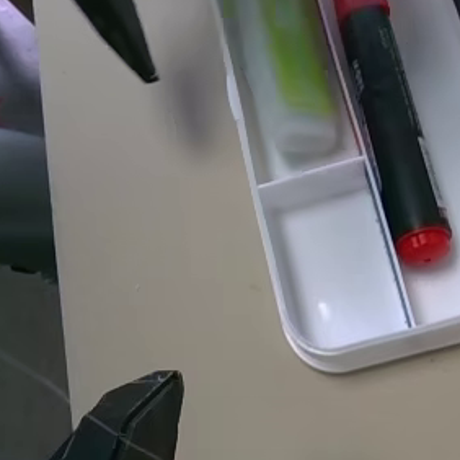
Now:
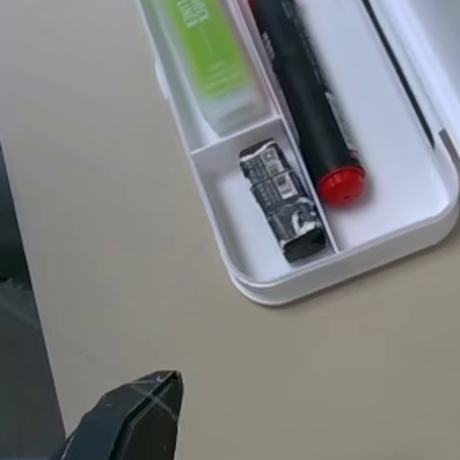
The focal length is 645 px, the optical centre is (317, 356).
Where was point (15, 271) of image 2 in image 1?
[45, 266]
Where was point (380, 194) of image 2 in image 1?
out of view
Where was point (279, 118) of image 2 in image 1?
[362, 159]
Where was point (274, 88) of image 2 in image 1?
[359, 124]
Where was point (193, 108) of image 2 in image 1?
[264, 134]
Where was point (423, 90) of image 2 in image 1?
out of view
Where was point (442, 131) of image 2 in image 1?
out of view
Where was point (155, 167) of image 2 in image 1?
[214, 194]
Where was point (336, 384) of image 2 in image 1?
out of view
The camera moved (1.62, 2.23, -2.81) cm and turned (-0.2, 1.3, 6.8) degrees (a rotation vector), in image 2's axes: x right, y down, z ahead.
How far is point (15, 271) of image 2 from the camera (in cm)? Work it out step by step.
Match in image 1: (45, 266)
Lens distortion: small
With the camera's turn undone = (45, 266) rotated by (0.2, -1.3, -6.8) degrees = (18, 297)
Shift in y = 297 - 271 = 26 px
Pixels from centre = 297 - 356 = -59 px
Depth = (focal length · move down - pixels from centre · move ahead) / shift = (645 · 2.23 - (-59) · (-2.81)) / 26 = (1438.35 - 165.79) / 26 = 1272.56 / 26 = 48.9 cm
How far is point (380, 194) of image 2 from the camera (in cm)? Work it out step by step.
Match in image 1: out of view, so can't triangulate
Depth by eye ≈ 23.1 cm
